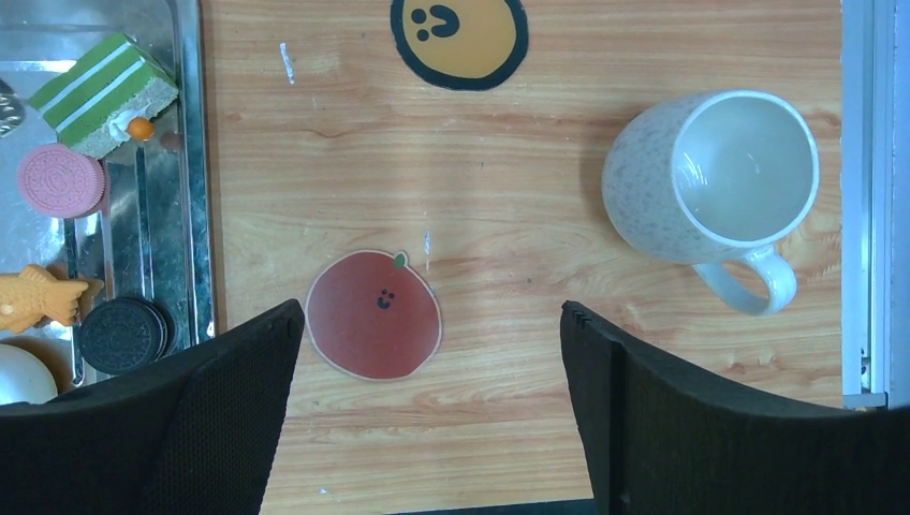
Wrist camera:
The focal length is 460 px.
To push the white mug off the farther of the photo's left and right edges, which side of it do I poke, right or left?

Right.

Of the two sideways gaps around the white mug, is the gap to the left border the larger one?

Yes.

